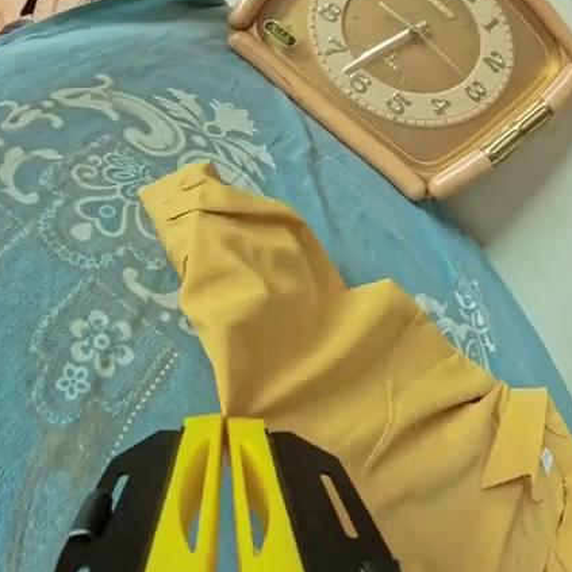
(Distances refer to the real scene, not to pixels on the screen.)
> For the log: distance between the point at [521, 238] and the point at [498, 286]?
10.0 centimeters.
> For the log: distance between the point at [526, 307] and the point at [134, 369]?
72.6 centimeters.
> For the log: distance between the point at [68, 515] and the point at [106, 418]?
5.4 centimeters.
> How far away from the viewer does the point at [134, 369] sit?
19.8 centimeters.
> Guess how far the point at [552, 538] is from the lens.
39.4 centimeters.
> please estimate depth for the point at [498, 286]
62.9 centimeters.
